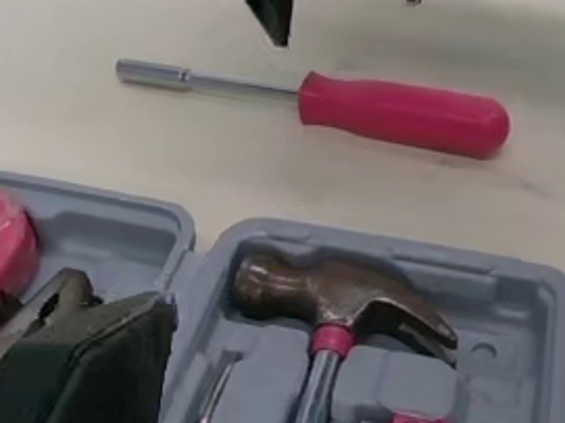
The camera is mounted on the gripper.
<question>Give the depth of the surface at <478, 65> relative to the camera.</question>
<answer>37.4 cm.</answer>
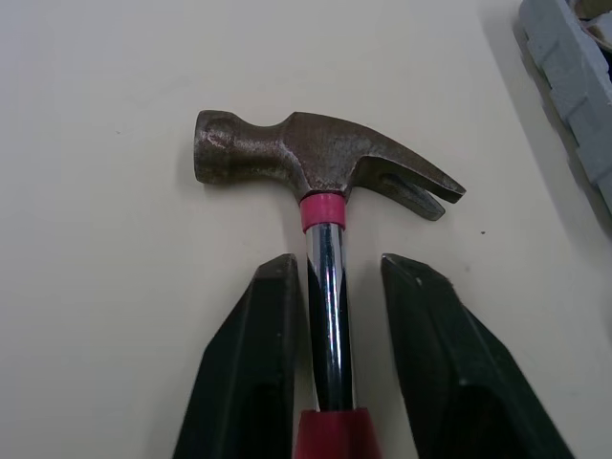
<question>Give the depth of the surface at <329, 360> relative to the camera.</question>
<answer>8.5 cm.</answer>
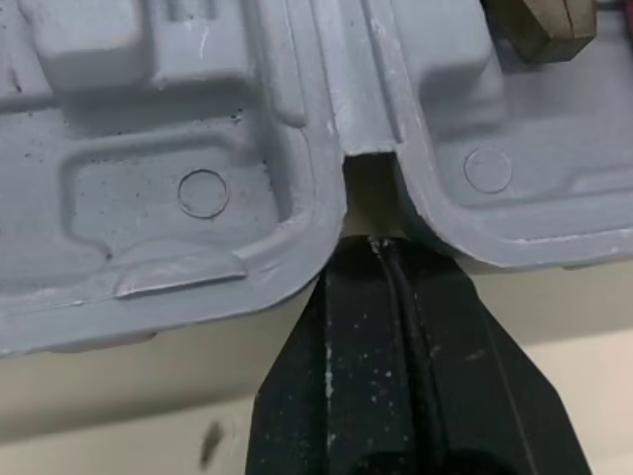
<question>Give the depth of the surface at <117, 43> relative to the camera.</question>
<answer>8.7 cm.</answer>
